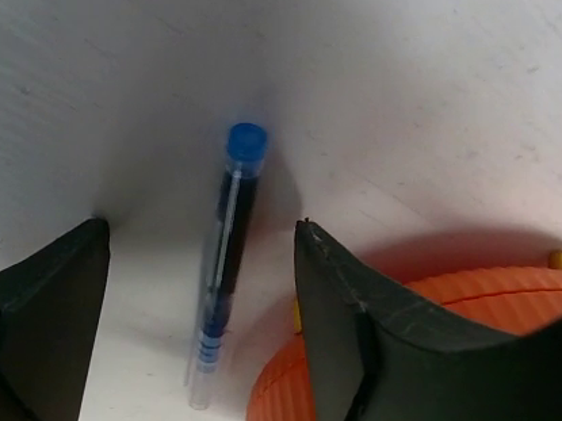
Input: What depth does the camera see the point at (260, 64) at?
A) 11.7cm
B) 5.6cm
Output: A
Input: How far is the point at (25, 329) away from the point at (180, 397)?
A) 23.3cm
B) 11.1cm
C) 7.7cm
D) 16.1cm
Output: D
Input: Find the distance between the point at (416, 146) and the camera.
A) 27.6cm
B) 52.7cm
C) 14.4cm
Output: C
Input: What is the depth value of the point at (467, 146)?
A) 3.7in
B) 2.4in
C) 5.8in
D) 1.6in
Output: C
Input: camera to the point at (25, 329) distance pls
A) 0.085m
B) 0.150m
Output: A
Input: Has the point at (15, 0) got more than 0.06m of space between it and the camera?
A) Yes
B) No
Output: A
